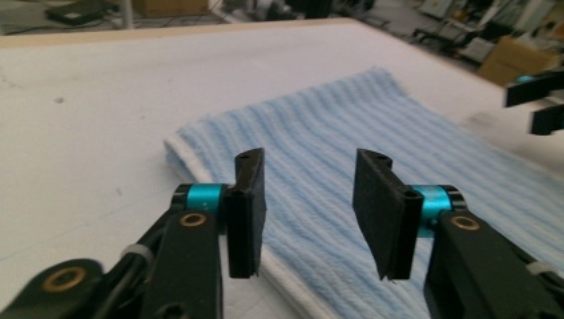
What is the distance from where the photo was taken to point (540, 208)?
0.228m

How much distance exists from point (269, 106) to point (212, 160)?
69mm

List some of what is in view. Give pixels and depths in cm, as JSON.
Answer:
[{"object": "towel", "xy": [427, 152], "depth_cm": 25.4}]

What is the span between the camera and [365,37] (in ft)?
1.646

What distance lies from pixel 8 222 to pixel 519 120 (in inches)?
19.78

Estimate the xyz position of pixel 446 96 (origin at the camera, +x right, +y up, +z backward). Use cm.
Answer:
(21.5, 8.3, -37.5)

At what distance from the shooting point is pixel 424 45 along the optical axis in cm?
305.4

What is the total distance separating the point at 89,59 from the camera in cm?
25.6

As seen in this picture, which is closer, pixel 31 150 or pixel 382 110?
pixel 31 150

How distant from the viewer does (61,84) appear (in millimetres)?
220

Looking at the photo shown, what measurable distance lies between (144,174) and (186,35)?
234 millimetres

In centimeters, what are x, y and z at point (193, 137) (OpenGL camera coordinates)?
(-5.5, 1.4, -17.9)

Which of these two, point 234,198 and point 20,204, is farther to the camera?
point 20,204

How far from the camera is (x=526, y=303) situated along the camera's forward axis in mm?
46

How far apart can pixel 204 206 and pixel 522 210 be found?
0.252m

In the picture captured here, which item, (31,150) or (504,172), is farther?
(504,172)

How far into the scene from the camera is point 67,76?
0.228m

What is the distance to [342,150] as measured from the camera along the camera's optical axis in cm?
23.2
